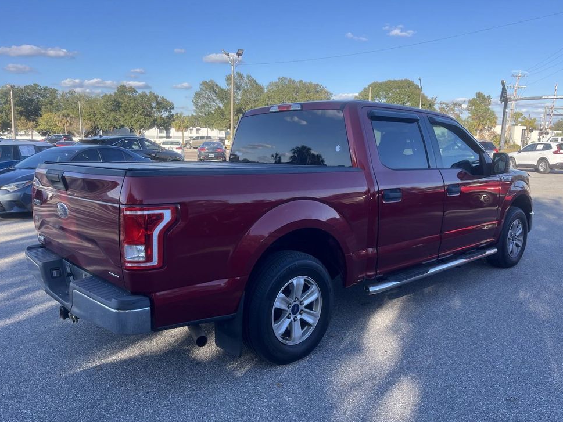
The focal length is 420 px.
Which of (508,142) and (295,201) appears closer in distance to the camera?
(295,201)

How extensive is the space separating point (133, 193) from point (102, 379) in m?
1.53

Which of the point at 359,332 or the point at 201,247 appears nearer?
the point at 201,247

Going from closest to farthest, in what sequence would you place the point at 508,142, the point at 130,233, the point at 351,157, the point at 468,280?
the point at 130,233 < the point at 351,157 < the point at 468,280 < the point at 508,142

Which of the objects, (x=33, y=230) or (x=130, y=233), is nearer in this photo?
(x=130, y=233)

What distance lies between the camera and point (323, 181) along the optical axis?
10.6 ft

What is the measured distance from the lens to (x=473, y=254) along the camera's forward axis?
4.91 metres

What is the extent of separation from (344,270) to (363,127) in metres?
1.25

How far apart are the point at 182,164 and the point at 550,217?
367 inches

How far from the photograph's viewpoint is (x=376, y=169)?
3643mm

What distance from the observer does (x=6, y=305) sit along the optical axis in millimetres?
4270

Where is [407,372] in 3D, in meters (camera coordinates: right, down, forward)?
(0.93, 1.20, 3.13)

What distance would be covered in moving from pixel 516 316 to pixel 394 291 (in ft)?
4.07

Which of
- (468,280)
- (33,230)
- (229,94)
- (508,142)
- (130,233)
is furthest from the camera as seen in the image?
(229,94)

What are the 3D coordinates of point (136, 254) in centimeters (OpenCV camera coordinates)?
(-83, 25, 240)

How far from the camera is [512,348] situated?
3506 mm

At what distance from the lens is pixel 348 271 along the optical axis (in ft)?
11.5

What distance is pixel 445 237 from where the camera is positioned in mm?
4394

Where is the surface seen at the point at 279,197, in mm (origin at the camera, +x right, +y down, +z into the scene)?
(-16, -94, 2939)

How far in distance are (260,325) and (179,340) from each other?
3.42 ft

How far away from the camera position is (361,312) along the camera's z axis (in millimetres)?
4273

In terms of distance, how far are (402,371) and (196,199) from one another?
2002 millimetres

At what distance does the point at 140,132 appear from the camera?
67512mm
